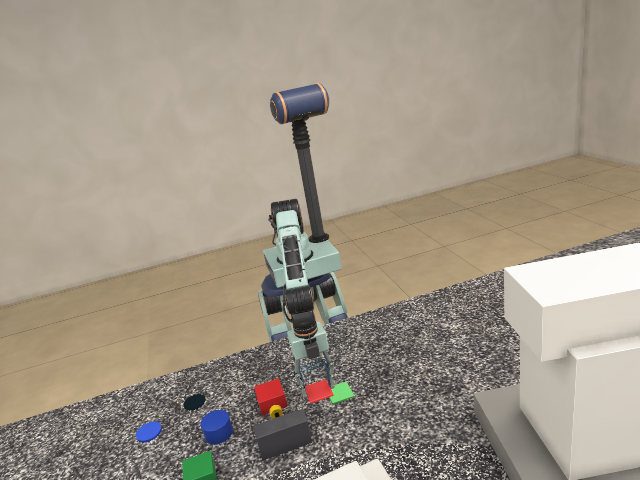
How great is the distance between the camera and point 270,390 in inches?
57.02

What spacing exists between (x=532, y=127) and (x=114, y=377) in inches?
189.00

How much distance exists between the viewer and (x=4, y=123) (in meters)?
3.86

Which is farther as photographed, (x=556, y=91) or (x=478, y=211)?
(x=556, y=91)

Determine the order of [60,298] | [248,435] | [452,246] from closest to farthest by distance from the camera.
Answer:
[248,435], [452,246], [60,298]

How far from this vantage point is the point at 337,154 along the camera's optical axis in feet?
15.67

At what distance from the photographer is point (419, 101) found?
15.884 ft

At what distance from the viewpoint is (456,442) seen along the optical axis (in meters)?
1.23

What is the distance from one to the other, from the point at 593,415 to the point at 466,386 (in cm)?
48.2

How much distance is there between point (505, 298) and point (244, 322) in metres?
2.60

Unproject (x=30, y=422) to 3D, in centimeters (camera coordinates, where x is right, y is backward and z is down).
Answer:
(-94.3, -157.0, 59.4)

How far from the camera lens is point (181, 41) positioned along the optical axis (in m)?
4.04

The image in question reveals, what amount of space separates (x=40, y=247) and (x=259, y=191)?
6.567 ft

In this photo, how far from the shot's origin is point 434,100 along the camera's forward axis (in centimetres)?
488.5

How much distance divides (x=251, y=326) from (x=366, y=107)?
98.61 inches

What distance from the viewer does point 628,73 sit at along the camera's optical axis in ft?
15.61

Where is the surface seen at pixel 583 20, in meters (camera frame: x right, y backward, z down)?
(2.773, -5.073, -2.310)

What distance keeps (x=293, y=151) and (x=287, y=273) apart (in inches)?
136.03

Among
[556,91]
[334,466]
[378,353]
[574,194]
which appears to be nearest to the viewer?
[334,466]

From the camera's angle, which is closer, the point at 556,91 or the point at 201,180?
the point at 201,180

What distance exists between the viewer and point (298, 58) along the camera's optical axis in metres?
4.36

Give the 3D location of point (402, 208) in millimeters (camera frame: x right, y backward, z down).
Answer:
(846, -4944, -323)

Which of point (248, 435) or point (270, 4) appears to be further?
point (270, 4)
